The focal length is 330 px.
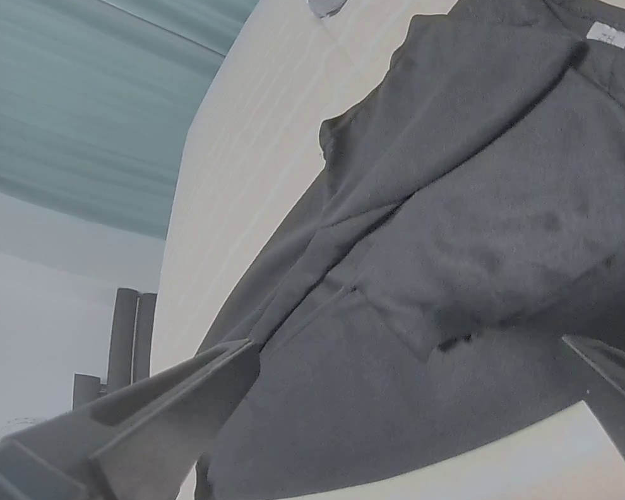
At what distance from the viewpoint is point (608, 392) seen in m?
0.05

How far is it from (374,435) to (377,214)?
0.418 feet

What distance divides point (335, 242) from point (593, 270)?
160 millimetres

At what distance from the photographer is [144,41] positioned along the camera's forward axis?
1.45 metres

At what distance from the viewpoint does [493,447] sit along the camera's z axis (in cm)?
11.8

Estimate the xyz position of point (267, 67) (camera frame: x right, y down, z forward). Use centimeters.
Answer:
(-9.7, -32.7, 55.0)

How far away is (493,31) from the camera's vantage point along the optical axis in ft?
0.44

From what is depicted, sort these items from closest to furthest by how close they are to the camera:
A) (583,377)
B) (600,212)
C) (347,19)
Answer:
1. (583,377)
2. (600,212)
3. (347,19)

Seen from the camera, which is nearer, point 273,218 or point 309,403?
point 309,403

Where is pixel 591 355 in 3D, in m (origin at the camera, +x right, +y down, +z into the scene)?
(0.067, 0.030, 0.063)

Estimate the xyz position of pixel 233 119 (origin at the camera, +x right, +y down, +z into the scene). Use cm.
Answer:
(-17.9, -27.0, 67.2)

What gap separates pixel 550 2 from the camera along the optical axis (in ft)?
0.35

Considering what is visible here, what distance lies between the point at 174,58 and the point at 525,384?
77.38 inches

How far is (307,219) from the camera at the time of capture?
0.897 ft

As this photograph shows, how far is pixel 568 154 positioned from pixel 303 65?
14.47 inches

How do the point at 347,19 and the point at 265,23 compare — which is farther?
the point at 265,23

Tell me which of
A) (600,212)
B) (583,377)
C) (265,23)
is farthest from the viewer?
(265,23)

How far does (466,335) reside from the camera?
0.433ft

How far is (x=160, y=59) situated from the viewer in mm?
1543

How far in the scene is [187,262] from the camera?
0.72 metres

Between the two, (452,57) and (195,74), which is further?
(195,74)

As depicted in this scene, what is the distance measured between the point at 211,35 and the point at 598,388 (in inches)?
74.26

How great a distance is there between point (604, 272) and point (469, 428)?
0.09 m
